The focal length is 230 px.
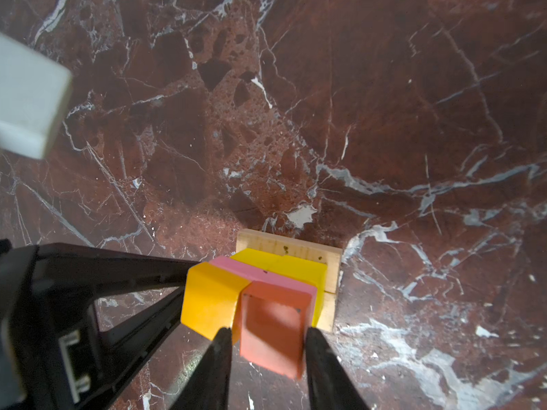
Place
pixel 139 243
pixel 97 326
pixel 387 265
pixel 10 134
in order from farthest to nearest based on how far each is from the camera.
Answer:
pixel 139 243 > pixel 387 265 > pixel 97 326 > pixel 10 134

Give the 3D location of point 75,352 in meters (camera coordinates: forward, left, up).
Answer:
(0.085, 0.076, -0.053)

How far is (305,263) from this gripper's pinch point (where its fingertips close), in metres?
0.061

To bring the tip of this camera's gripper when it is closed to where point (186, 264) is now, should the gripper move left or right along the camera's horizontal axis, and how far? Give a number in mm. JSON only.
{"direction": "left", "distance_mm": 45}

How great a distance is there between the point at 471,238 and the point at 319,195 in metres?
0.087

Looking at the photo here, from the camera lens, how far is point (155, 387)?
0.241 metres

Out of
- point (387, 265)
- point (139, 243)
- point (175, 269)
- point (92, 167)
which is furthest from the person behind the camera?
point (92, 167)

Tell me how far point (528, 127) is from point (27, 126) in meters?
0.211

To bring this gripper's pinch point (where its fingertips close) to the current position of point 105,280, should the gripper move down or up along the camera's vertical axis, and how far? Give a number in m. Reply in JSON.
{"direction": "up", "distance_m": 0.022}

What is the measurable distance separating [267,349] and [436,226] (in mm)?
115

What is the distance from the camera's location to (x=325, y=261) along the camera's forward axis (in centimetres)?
14.9

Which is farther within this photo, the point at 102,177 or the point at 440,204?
the point at 102,177

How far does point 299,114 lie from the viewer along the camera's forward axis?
0.540 ft

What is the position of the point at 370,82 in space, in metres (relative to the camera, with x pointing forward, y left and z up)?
(0.146, -0.060, 0.071)

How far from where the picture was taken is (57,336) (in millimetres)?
79

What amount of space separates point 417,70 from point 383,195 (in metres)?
0.070

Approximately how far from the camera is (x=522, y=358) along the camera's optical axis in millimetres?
128

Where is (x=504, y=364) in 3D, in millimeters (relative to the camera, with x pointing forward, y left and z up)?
(130, -127, -82)

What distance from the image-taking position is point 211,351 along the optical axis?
0.255 feet

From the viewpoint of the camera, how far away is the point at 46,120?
2.82 inches

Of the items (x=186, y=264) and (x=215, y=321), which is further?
(x=186, y=264)

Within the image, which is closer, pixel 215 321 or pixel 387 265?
pixel 215 321

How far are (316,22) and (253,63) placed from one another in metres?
0.050

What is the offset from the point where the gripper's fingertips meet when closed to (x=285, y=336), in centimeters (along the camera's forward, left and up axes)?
(0.2, -0.9, 0.0)

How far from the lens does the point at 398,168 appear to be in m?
0.144

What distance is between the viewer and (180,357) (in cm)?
22.4

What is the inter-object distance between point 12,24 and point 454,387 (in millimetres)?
593
